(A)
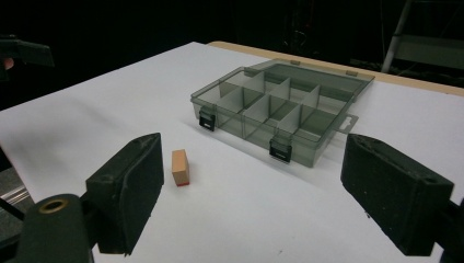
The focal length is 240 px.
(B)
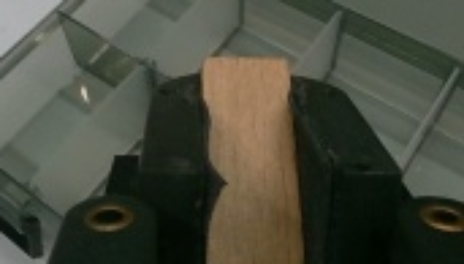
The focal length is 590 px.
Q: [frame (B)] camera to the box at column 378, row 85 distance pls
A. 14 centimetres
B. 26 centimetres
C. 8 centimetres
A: B. 26 centimetres
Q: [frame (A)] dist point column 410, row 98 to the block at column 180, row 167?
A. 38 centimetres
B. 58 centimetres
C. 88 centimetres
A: A. 38 centimetres
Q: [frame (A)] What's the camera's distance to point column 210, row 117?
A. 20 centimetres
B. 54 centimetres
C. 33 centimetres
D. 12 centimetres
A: C. 33 centimetres
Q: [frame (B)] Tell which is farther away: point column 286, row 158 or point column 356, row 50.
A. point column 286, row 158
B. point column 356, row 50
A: B. point column 356, row 50
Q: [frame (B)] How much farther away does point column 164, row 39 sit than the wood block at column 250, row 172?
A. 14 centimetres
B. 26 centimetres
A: A. 14 centimetres
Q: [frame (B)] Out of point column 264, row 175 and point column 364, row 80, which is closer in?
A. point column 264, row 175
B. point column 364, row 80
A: A. point column 264, row 175
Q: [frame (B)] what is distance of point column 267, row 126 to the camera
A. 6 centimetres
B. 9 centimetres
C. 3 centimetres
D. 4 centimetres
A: B. 9 centimetres
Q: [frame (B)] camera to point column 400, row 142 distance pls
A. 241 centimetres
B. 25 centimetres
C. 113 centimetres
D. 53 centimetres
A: B. 25 centimetres
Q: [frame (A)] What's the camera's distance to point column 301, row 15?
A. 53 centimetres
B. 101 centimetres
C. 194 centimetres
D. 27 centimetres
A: C. 194 centimetres
